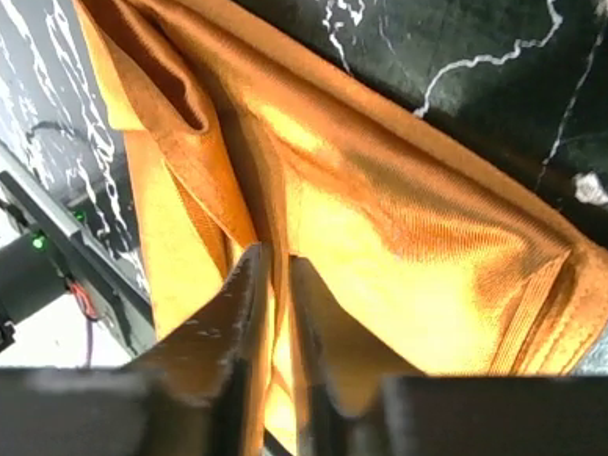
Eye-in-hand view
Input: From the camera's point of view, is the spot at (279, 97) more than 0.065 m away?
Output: Yes
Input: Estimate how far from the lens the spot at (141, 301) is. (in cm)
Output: The camera is 43.4 cm from the spot at (141, 301).
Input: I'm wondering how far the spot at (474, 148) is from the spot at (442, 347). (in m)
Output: Somewhere around 0.062 m.
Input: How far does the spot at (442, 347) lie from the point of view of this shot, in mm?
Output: 167 mm.
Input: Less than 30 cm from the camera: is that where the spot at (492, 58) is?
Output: Yes
